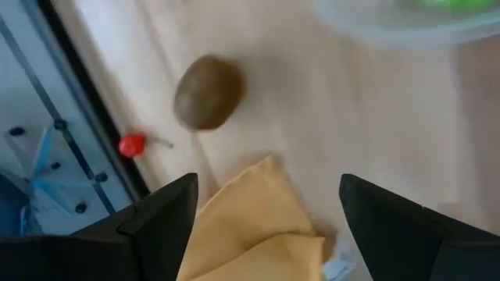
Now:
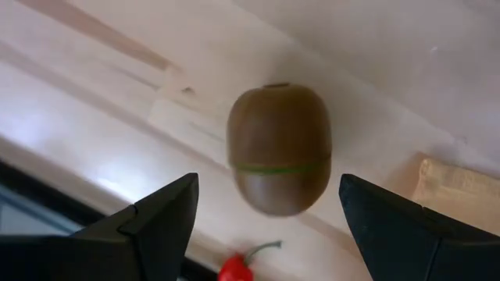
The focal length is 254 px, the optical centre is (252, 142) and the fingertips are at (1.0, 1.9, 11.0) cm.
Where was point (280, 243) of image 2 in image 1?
[171, 146]
